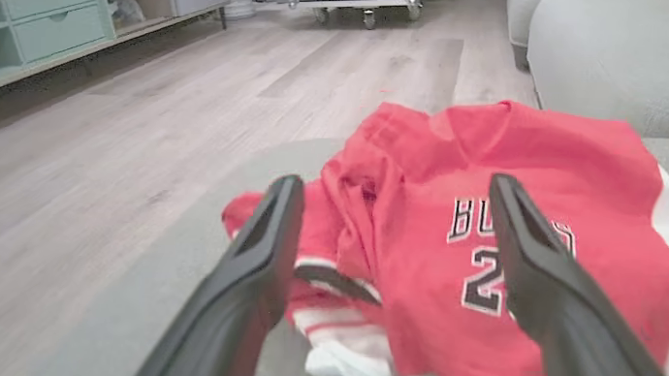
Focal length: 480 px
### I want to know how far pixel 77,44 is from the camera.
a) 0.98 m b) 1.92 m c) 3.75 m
b

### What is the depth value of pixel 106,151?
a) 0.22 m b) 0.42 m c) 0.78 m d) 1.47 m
d

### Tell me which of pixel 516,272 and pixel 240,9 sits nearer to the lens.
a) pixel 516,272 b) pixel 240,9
a

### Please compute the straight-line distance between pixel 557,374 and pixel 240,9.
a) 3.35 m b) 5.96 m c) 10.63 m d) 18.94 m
a

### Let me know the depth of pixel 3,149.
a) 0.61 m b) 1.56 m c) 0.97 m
b

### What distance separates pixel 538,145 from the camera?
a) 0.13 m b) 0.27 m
b

